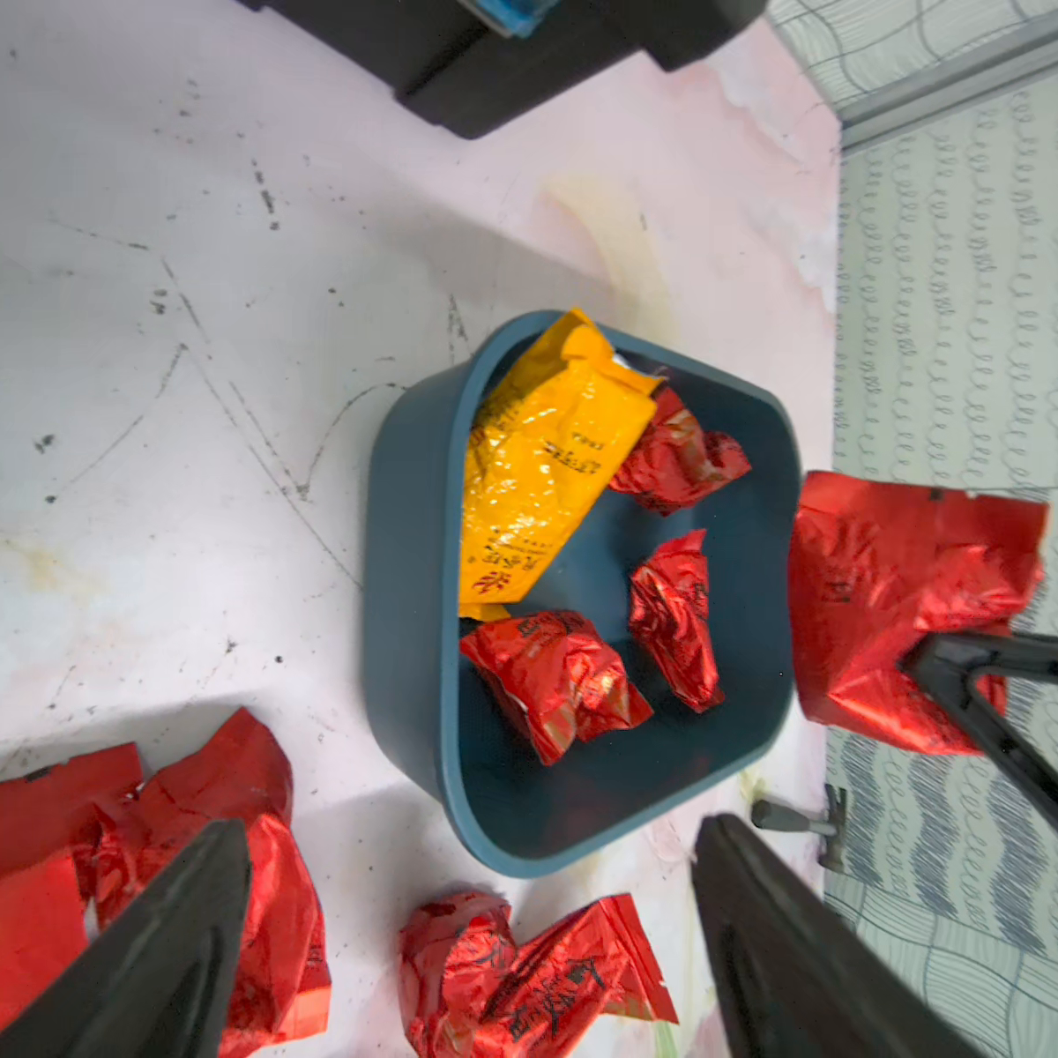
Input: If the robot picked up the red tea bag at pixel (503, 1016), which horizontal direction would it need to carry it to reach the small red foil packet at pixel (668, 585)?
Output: right
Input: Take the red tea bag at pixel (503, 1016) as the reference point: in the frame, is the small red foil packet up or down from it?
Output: up
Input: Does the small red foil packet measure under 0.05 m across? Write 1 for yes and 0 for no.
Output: 1
